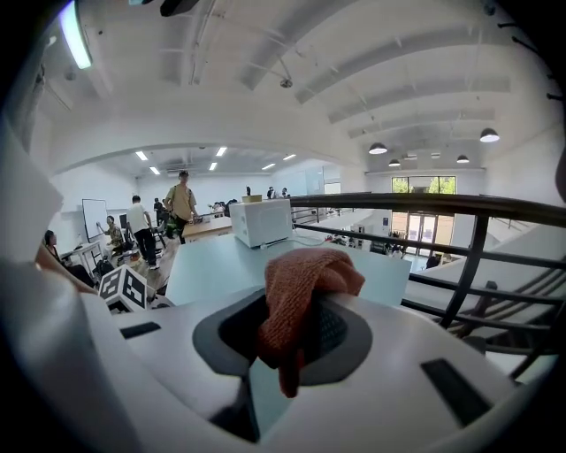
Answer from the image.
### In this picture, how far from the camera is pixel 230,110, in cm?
216.9 centimetres

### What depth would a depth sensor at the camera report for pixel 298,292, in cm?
7.0 centimetres

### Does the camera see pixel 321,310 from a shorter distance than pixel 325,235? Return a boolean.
true

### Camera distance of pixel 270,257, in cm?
63.8 centimetres

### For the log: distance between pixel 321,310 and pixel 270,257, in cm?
58.6 centimetres

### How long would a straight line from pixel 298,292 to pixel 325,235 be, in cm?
92.0 centimetres

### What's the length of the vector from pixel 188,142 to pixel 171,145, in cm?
33.7 centimetres

